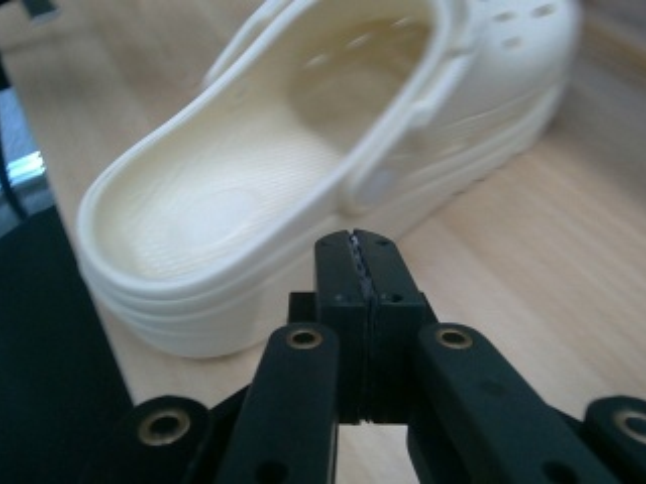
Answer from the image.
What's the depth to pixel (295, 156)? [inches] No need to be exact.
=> It's 9 in away.
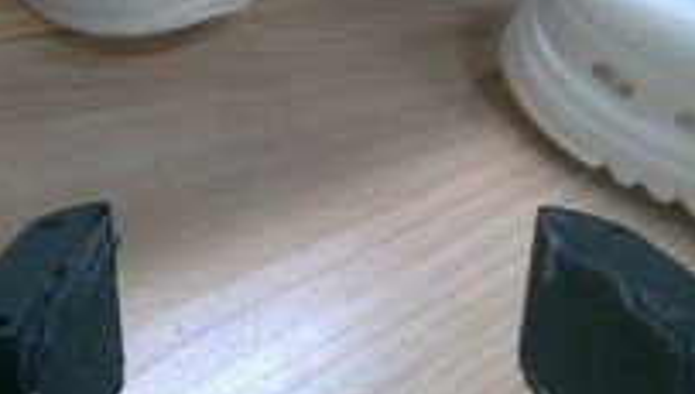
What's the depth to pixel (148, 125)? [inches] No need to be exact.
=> It's 10 in away.
